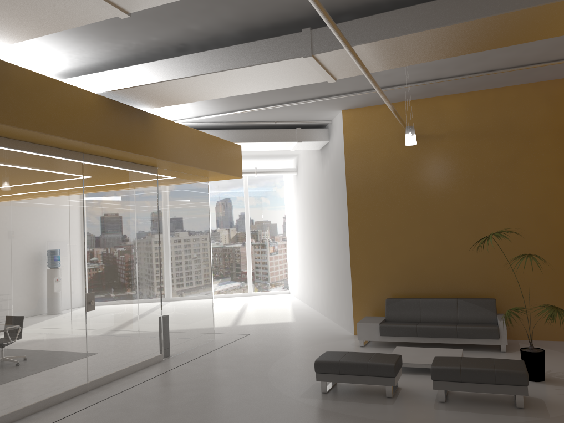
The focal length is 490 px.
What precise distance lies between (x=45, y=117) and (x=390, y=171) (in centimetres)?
619

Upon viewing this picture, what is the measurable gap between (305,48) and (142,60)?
98.5 inches

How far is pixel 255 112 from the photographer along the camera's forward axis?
9837 mm

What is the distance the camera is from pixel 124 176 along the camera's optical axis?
7698 mm

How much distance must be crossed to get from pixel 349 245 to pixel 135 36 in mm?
5664

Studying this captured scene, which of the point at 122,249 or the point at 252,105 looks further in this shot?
the point at 252,105

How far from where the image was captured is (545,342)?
830 centimetres

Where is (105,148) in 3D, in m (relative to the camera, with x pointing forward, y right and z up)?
(6.65, -2.39, 0.86)

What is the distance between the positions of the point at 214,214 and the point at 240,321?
6.25m

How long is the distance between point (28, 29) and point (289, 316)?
917cm

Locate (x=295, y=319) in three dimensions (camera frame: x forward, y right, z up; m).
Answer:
(11.98, 0.34, -2.62)

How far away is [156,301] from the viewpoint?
27.0 feet

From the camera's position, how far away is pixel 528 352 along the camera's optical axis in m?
6.24

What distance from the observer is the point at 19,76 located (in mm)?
5414

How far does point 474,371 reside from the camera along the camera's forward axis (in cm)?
545

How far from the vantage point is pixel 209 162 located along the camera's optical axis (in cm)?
919

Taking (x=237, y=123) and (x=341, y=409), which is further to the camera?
(x=237, y=123)

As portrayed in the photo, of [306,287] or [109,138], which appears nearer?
[109,138]

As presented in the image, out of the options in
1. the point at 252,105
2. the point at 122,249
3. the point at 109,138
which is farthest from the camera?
the point at 252,105

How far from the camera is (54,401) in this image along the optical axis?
6.18 meters

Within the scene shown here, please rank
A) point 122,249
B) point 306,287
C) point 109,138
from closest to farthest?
point 109,138 < point 122,249 < point 306,287

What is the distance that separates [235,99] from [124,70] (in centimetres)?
263

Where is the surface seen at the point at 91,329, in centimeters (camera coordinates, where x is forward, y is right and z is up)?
(685, -265, -165)
